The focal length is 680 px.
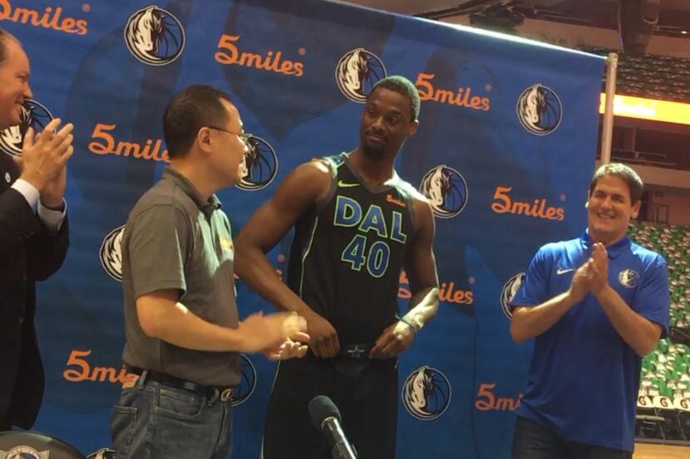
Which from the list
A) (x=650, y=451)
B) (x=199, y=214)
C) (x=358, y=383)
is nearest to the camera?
(x=199, y=214)

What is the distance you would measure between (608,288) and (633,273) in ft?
0.81

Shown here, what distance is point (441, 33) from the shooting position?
3.39m

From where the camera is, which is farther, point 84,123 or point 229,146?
point 84,123

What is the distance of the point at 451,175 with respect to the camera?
11.1 feet

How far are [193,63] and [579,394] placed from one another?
212 cm

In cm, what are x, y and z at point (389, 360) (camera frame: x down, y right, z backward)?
(47, 16, -246)

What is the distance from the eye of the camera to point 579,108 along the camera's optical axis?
3652mm

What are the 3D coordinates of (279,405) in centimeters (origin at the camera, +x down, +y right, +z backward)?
(61, -23, -237)

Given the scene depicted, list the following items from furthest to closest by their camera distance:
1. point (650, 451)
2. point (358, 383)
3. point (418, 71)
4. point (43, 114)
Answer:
point (650, 451) → point (418, 71) → point (43, 114) → point (358, 383)

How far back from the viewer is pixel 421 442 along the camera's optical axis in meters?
3.31

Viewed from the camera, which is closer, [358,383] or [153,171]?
[358,383]

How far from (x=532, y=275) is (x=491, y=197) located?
786 millimetres

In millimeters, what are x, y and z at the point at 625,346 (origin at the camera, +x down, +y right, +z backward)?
(448, 1072, -2604)

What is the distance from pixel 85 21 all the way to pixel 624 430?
2.71 metres

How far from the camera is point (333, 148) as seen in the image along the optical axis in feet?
10.6

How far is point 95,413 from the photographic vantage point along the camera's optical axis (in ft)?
9.36

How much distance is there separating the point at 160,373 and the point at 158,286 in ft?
0.86

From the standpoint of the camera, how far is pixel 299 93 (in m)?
3.17

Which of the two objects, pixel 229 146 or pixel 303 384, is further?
pixel 303 384

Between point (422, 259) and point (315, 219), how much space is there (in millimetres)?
487

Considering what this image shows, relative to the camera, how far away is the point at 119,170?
2906mm

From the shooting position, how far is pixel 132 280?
1.71 m
